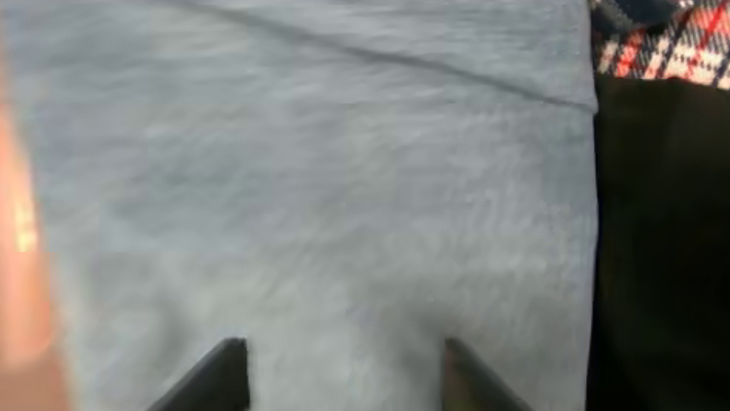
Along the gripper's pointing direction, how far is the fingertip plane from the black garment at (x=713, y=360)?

36 millimetres.

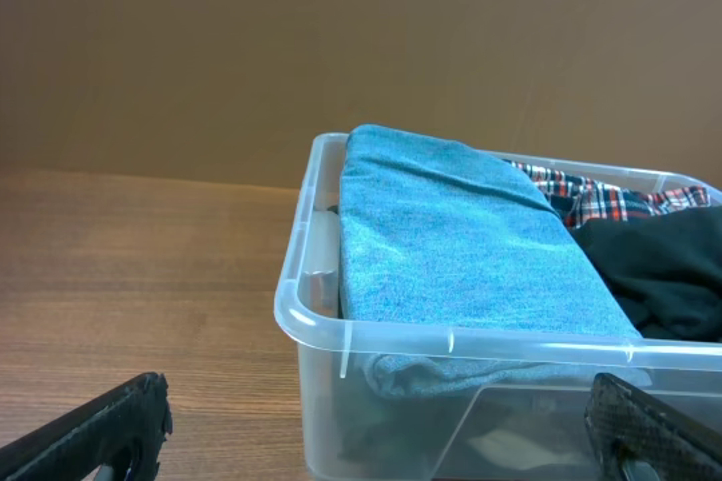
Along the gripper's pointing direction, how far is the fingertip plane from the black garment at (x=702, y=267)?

163 millimetres.

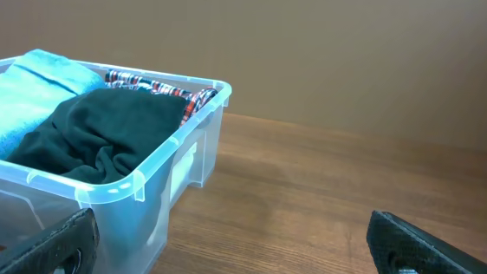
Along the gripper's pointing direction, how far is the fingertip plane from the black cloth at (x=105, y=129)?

166 millimetres.

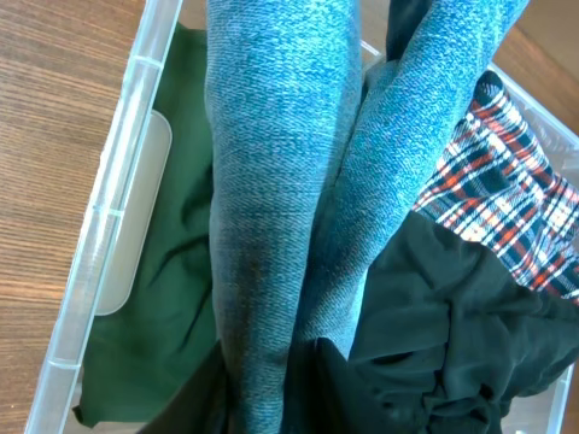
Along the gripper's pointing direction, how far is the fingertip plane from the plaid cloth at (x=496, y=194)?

159 millimetres.

